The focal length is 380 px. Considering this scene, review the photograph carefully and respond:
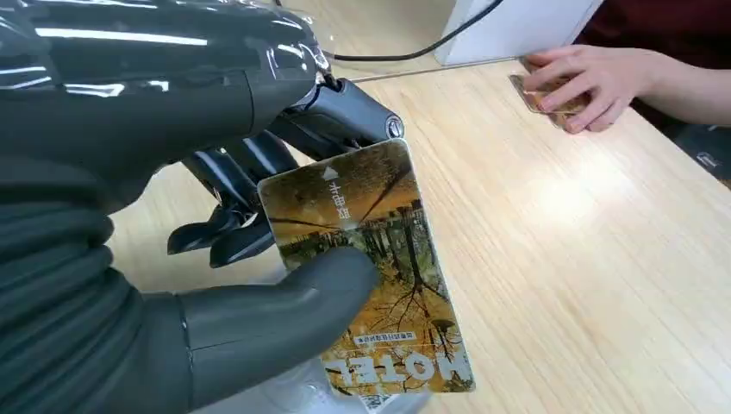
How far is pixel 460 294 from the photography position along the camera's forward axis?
20.9cm

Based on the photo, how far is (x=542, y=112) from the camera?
0.341 m

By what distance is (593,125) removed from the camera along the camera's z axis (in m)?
0.330

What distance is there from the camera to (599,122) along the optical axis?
0.328m

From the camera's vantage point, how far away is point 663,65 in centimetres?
34.2

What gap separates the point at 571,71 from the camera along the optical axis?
0.330 meters

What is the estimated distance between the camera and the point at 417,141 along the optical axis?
277 millimetres

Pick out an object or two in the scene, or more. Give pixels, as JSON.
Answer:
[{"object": "yellow hotel card", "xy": [401, 297]}]
